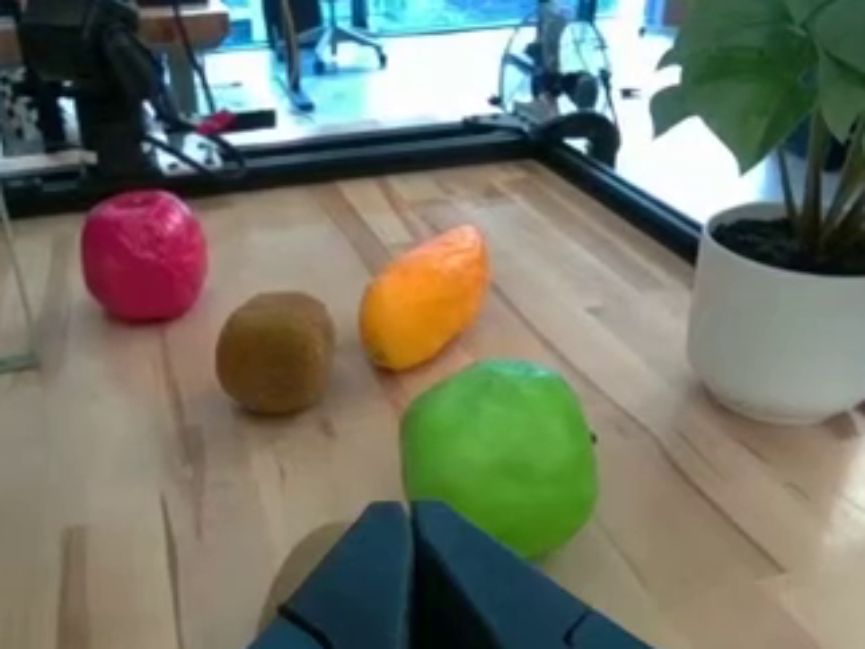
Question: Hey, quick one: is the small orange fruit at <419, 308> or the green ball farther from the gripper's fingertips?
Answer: the small orange fruit

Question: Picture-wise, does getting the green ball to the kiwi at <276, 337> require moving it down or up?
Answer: up

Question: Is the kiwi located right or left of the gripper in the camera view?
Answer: left

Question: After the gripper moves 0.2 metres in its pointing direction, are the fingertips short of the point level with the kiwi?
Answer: yep

